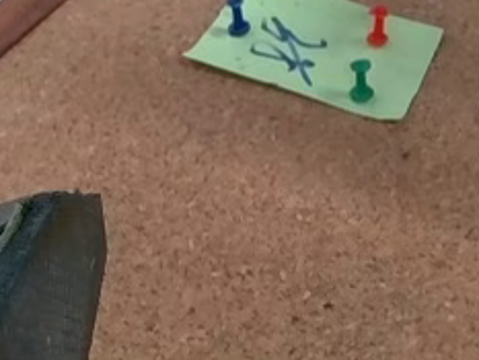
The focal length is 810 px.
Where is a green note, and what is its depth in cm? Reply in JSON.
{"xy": [303, 44], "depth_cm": 27.1}
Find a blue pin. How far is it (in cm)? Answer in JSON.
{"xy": [239, 27], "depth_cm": 27.1}
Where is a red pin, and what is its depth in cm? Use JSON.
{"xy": [375, 38], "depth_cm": 27.2}
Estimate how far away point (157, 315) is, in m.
0.198
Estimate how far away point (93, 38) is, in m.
0.268
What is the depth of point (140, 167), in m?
0.230
